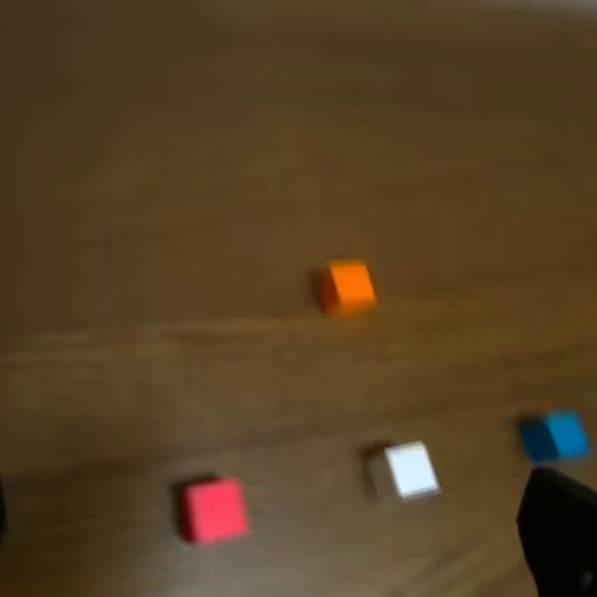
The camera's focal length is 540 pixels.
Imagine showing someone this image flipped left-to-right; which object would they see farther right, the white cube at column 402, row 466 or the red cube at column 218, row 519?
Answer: the red cube
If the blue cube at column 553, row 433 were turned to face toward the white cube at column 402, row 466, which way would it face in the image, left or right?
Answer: left
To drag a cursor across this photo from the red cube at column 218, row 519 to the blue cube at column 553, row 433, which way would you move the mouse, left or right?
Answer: right
